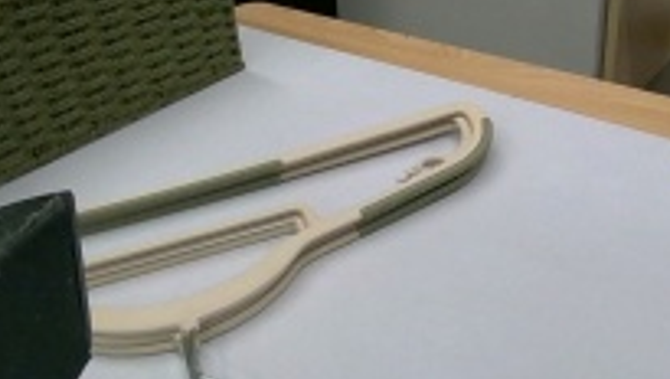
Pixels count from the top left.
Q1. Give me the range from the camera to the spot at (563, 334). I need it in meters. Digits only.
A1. 0.315

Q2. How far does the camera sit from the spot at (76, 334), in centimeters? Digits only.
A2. 8.9

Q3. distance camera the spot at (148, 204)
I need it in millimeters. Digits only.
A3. 429

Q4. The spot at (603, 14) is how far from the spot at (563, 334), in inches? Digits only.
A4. 53.2

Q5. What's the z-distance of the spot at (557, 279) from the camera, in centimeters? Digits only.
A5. 34.5

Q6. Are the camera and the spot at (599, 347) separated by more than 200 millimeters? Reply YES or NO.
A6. YES.

